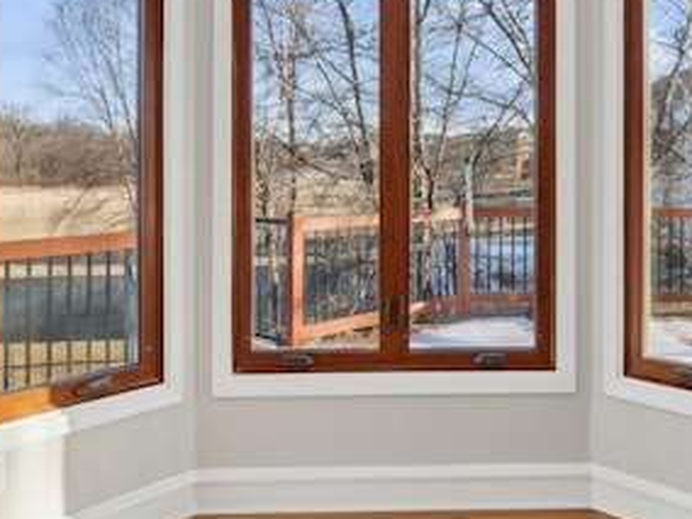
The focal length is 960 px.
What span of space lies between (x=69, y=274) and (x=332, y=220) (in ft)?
3.28

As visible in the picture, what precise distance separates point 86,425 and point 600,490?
195 cm

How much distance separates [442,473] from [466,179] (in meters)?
1.15

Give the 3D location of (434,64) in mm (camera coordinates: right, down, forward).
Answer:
(351, -769, 3714)

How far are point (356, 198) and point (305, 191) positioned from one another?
0.66 ft

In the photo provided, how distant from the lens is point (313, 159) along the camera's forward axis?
12.3 feet

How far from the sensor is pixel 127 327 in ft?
11.9

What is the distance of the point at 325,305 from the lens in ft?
12.5

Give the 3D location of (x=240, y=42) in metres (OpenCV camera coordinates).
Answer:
(-0.41, -0.84, 3.68)

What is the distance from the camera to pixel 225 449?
3.83 meters

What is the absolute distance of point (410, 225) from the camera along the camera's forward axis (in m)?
3.78

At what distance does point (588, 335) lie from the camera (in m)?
3.78

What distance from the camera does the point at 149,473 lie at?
369 cm

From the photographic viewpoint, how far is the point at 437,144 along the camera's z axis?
12.3 feet

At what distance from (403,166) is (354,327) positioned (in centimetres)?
66

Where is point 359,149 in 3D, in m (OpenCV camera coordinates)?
(0.06, -0.43, 3.75)

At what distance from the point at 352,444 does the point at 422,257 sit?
779 millimetres

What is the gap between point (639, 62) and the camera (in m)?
3.55
